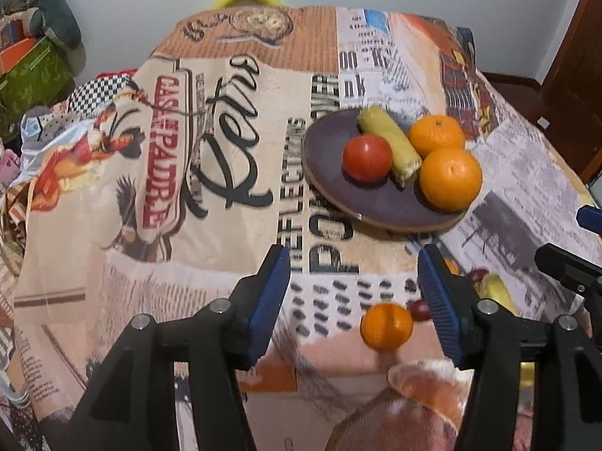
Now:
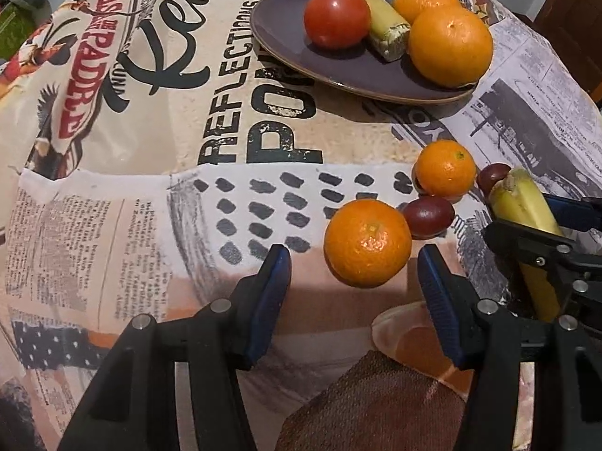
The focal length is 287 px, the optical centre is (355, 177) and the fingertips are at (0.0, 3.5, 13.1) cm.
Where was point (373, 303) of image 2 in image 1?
[389, 360]
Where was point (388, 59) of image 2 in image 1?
[404, 187]
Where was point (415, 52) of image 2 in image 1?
[424, 186]
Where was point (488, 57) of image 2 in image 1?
[477, 189]
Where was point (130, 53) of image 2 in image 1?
[201, 166]
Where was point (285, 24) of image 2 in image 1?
[327, 154]
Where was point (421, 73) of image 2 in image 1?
[428, 200]
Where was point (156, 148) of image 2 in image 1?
[239, 257]
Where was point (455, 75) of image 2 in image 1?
[451, 204]
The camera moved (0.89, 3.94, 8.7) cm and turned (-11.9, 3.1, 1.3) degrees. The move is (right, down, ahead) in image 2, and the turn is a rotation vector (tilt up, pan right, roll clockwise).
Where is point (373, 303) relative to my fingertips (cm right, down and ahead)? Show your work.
Match in image 1: (389, 360)
Lens distortion: too large to triangulate
Depth ≈ 11.9 cm
Right of the camera ≈ 0.8 cm
Down from the camera ≈ 5.6 cm
From the fingertips = (right, down, depth) − fingertips = (0.8, 5.6, 11.9) − (0.0, 3.5, 13.1) = (0.8, 2.1, -1.2) cm
If I closed now, would that point be between the fingertips? maybe
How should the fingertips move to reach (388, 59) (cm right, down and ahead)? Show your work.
Match in image 1: (404, 187)
Lens distortion: too large to triangulate
Depth ≈ 20.6 cm
Right of the camera ≈ 2.5 cm
Down from the camera ≈ -9.0 cm
From the fingertips = (right, down, depth) − fingertips = (2.5, -9.0, 20.6) − (0.0, 3.5, 13.1) = (2.5, -12.5, 7.5) cm
If I closed now, would that point be between the fingertips? no
